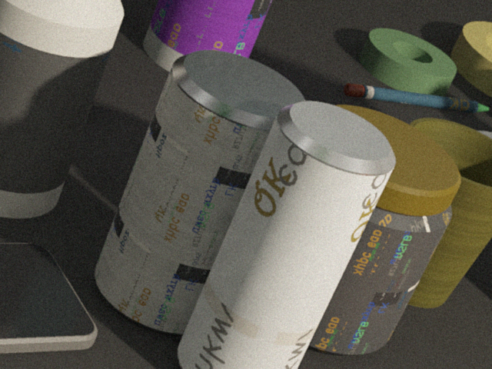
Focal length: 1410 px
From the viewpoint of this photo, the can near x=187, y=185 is 61.7 centimetres away.
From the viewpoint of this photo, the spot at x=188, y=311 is 64.8 centimetres away.
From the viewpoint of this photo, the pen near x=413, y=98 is 100.5 centimetres away.
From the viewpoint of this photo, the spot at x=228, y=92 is 61.2 centimetres away.
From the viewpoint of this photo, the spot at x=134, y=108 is 84.7 centimetres away.
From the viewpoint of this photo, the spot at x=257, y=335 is 60.1 centimetres away.
